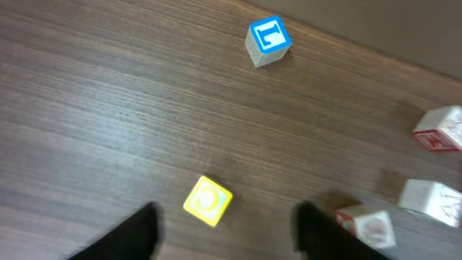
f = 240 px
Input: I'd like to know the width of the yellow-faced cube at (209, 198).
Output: From the image, the width of the yellow-faced cube at (209, 198) is estimated at 3.0 centimeters.
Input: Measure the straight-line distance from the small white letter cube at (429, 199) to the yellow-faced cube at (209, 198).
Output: From the small white letter cube at (429, 199) to the yellow-faced cube at (209, 198) it is 19.2 centimeters.
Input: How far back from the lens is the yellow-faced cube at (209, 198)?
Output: The range from the camera to the yellow-faced cube at (209, 198) is 18.6 centimeters.
